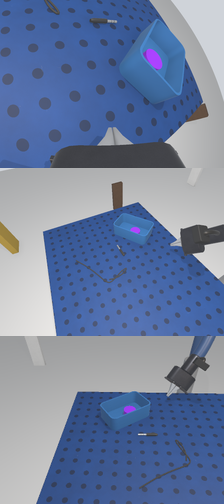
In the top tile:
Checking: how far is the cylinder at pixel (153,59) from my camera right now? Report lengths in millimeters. ~268 mm
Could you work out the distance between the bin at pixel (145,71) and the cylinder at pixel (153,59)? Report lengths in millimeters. ~71 mm
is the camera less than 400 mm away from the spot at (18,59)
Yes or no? yes
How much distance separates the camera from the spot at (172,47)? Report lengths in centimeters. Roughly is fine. ~33 cm
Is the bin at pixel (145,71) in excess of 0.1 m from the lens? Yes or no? yes
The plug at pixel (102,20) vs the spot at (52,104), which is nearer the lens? the spot at (52,104)
